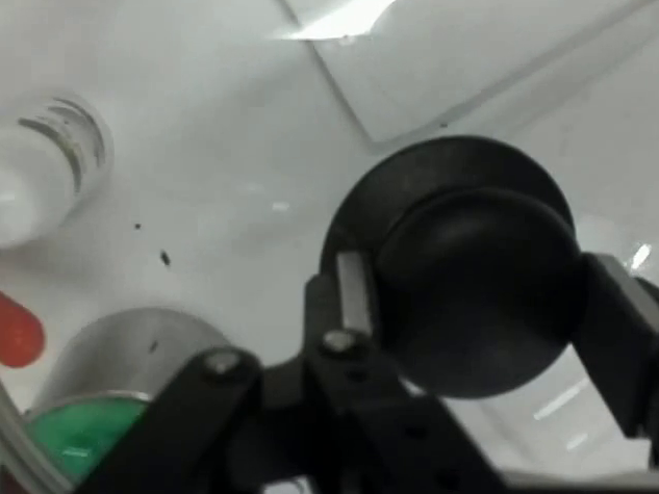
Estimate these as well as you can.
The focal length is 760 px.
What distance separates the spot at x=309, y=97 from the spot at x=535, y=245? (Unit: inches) 6.2 in
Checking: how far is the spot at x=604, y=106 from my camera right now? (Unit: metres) 0.290 m
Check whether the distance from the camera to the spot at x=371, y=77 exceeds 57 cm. nope
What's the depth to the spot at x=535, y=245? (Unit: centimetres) 15.2 cm
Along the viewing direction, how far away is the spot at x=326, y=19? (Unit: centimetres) 27.7 cm
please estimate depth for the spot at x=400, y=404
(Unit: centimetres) 10.4 cm
